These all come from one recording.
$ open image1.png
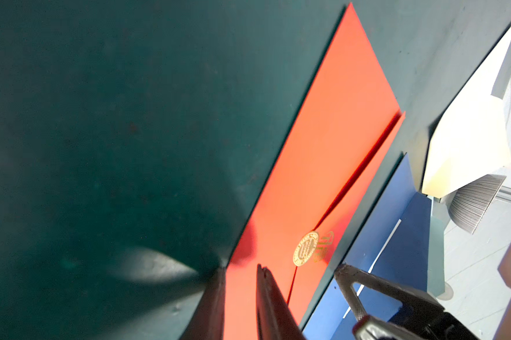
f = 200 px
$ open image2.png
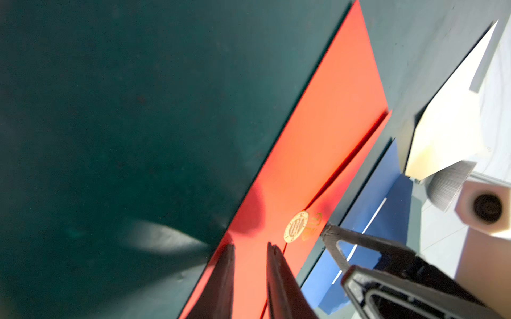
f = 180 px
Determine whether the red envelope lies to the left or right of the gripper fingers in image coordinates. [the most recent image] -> right
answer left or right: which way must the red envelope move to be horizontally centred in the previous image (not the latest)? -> left
